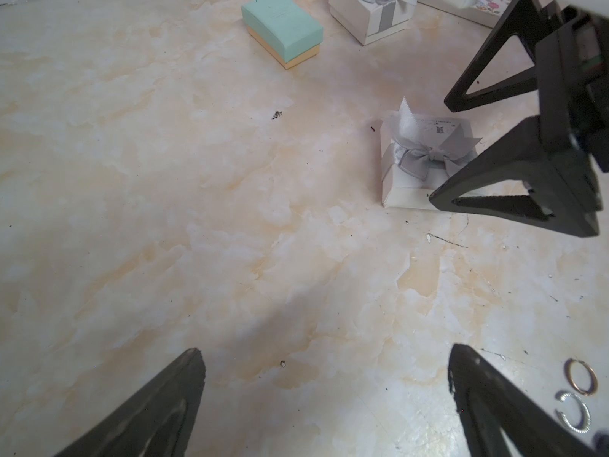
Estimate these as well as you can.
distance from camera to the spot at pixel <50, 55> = 11.1 in.
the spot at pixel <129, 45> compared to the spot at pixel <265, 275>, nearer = The spot at pixel <265, 275>.
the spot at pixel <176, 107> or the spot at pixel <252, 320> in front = The spot at pixel <252, 320>.
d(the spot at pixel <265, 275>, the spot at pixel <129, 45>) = 11.5 in.
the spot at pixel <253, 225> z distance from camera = 8.3 in.
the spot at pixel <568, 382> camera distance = 6.6 in.
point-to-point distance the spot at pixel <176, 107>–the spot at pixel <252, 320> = 8.2 in.
